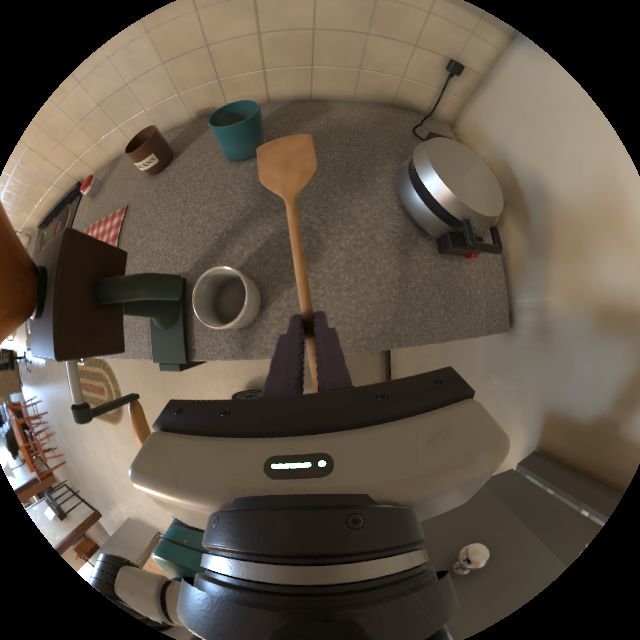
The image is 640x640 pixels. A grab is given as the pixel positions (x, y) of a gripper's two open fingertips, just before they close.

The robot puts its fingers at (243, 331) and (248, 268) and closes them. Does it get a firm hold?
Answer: Yes

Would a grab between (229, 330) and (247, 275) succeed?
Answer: Yes

